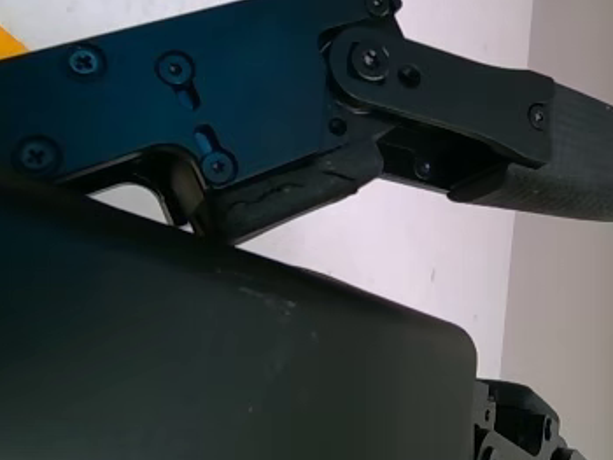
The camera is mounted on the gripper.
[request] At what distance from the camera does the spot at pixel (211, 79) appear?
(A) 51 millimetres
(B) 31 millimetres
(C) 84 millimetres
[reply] C
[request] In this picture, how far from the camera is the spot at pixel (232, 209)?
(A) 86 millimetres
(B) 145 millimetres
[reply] A
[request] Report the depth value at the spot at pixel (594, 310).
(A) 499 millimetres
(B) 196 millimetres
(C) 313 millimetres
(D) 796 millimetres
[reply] D
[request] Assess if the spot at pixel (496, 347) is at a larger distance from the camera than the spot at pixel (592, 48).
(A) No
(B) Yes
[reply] A
